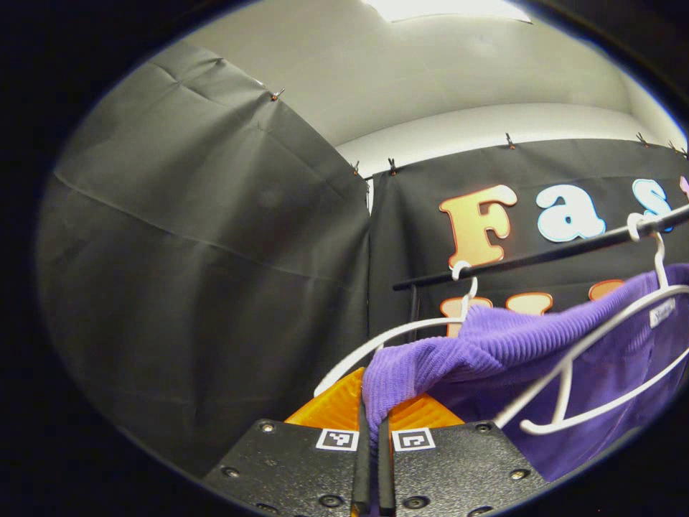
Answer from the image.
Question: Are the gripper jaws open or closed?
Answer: closed on the fabric

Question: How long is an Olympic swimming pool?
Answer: 50 metres

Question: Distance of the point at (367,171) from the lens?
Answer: 1134 millimetres

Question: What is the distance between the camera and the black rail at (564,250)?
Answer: 154 millimetres

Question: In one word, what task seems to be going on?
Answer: hanging

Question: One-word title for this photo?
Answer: Wardrobe

